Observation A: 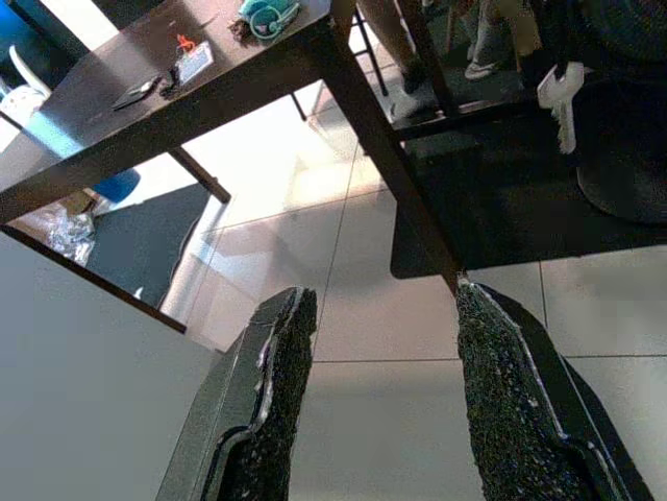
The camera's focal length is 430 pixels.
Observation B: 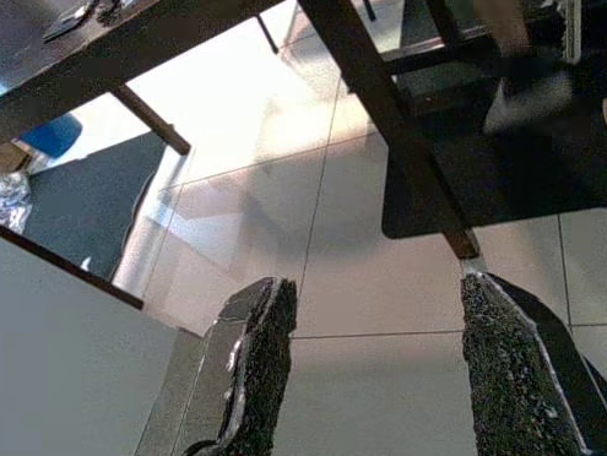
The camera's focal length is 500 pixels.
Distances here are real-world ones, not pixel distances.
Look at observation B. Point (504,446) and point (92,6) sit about 78 centimetres from each other.
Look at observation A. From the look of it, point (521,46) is 119 centimetres from the camera.
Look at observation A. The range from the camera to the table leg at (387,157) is 65 centimetres.
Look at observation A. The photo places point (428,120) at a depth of 117 centimetres.
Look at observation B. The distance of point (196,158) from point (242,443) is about 160 centimetres.
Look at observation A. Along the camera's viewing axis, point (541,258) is 87 centimetres out.
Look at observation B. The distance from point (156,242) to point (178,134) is 41 centimetres.
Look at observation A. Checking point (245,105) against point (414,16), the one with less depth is point (245,105).
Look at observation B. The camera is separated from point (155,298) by 135 centimetres.
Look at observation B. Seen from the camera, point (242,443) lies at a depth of 7 centimetres.
